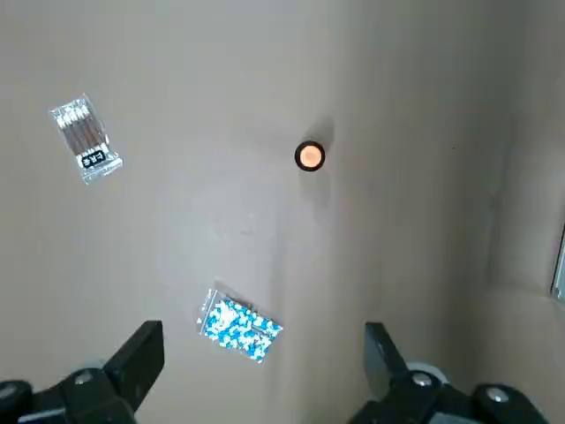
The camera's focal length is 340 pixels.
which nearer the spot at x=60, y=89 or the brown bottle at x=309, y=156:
The brown bottle at x=309, y=156
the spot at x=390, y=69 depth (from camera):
53.7 centimetres
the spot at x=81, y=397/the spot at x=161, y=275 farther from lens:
The spot at x=161, y=275
